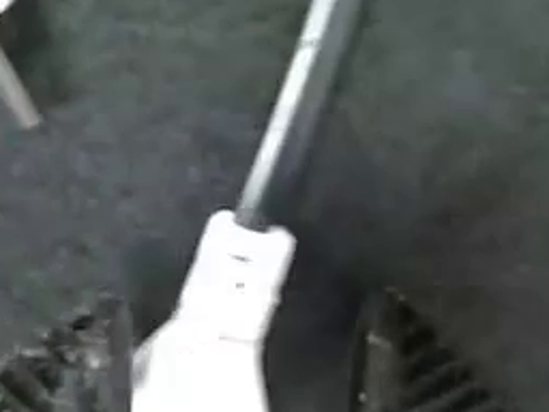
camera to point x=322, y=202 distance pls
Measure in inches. Its depth is about 4.8 in.
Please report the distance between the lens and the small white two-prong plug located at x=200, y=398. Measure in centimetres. I'd estimate 11.9 cm.
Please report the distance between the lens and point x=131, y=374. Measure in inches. Estimated at 4.7 in.
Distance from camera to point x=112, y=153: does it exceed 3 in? yes
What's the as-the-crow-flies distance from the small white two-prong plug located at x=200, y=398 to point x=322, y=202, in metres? Straight line: 0.028 m.
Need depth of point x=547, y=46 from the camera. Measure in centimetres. Point x=547, y=46 sits about 11.3 cm away.
